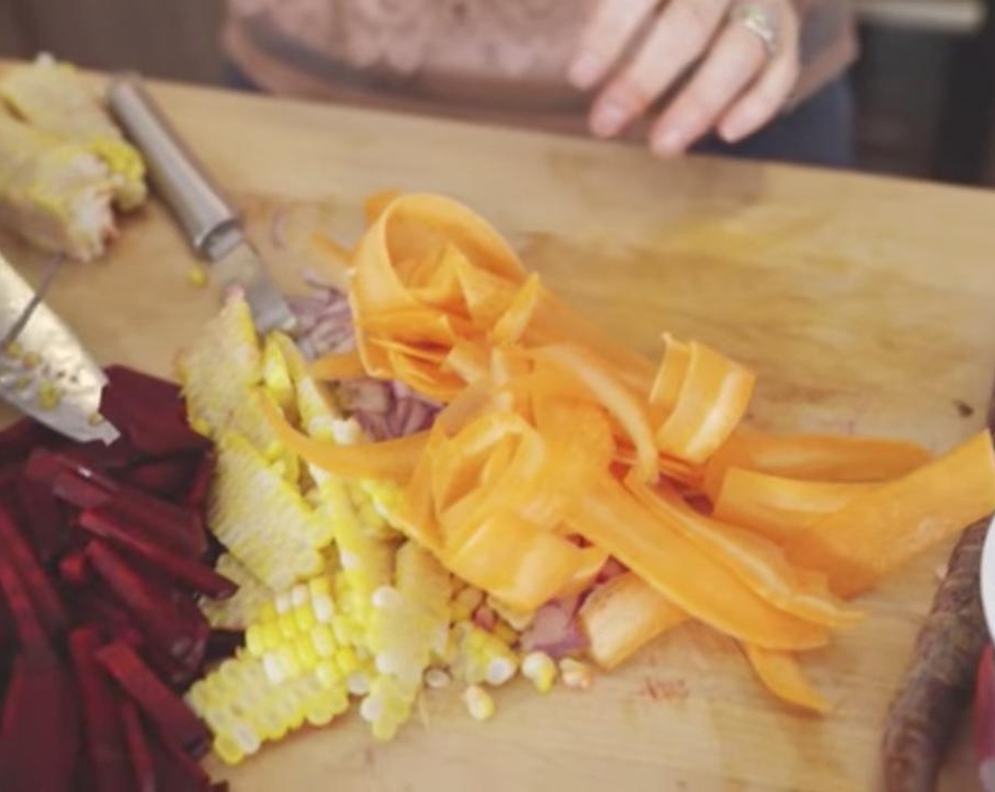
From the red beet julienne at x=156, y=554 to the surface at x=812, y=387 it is 0.282 metres.
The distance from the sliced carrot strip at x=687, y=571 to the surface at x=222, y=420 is 0.194 metres.
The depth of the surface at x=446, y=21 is 1.219 metres.
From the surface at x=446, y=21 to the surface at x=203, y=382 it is 0.250 metres.
